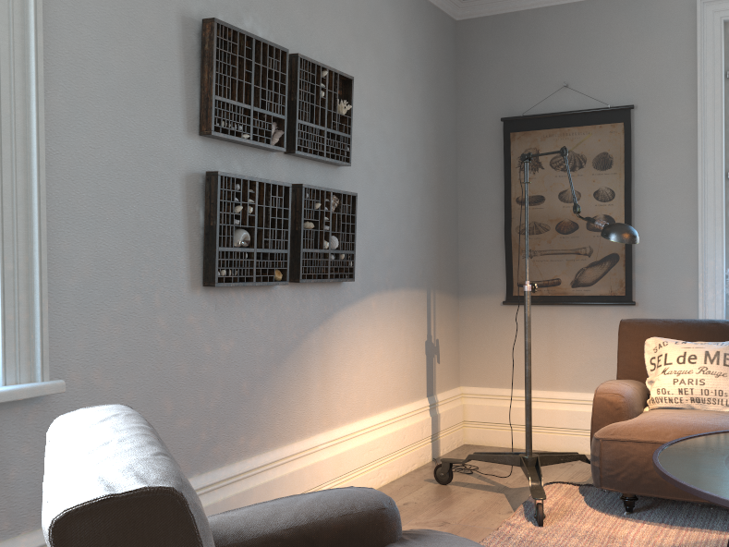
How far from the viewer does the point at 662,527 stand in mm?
3290

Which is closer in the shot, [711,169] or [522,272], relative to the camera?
[711,169]

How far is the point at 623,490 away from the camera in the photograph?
337 centimetres

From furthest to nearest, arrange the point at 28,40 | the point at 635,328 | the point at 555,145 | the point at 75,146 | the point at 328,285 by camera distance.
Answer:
the point at 555,145
the point at 635,328
the point at 328,285
the point at 75,146
the point at 28,40

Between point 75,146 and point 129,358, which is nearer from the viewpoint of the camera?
point 75,146

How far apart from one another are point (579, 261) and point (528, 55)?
1.28 m

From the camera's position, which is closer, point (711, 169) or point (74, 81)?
point (74, 81)

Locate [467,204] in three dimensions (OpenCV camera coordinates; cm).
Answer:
(65, -43, 511)

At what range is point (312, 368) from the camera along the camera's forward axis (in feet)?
11.9

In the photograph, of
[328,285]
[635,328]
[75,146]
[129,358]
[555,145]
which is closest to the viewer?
[75,146]

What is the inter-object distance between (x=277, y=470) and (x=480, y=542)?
34.1 inches

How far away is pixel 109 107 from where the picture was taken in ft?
8.58

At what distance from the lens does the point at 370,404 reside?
4.09m

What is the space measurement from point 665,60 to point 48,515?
4320mm

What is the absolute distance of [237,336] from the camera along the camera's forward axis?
10.4 feet

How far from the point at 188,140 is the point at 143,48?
347 mm

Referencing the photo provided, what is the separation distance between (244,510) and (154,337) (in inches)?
41.1

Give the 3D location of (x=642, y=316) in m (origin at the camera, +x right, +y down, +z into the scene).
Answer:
(1.59, 0.24, 4.60)

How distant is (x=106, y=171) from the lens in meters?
2.60

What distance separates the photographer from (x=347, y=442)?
12.6 feet

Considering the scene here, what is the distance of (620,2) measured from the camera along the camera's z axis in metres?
4.65

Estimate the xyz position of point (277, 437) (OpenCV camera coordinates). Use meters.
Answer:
(-0.36, 0.68, 3.39)

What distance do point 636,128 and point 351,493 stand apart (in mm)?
3398
